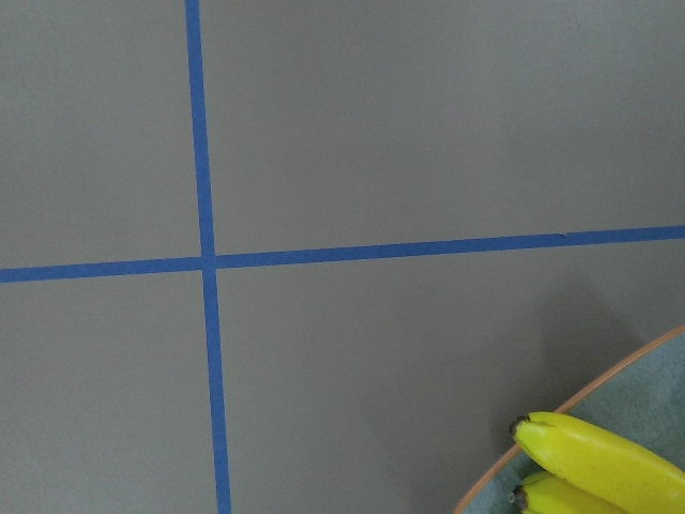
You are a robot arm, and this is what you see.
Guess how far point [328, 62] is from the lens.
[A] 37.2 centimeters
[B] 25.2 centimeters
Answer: [A] 37.2 centimeters
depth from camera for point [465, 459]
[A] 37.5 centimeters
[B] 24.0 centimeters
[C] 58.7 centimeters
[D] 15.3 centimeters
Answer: [A] 37.5 centimeters
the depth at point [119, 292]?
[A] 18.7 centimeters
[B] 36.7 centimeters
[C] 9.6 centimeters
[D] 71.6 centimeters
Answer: [B] 36.7 centimeters
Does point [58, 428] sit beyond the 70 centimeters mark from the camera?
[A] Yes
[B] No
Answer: [B] No
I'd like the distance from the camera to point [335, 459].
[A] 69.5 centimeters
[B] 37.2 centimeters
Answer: [B] 37.2 centimeters
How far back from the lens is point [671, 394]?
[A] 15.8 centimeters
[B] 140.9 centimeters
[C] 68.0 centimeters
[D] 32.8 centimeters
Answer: [D] 32.8 centimeters
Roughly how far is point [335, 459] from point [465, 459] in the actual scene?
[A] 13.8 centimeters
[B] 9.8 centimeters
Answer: [B] 9.8 centimeters
